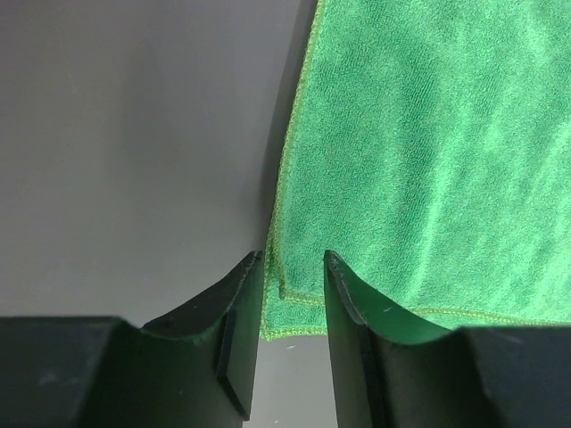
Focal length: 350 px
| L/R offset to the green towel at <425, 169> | 2.7 in right |
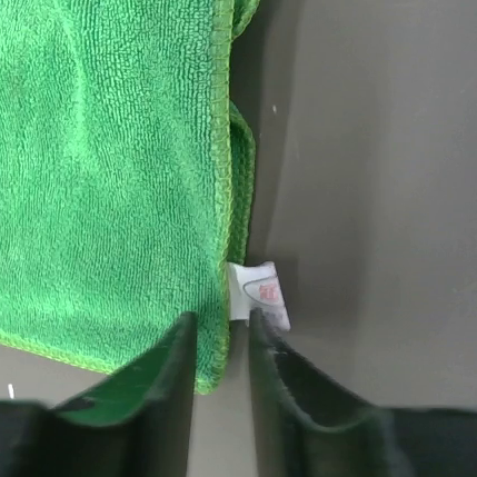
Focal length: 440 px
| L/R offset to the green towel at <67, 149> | 2.1 in left |
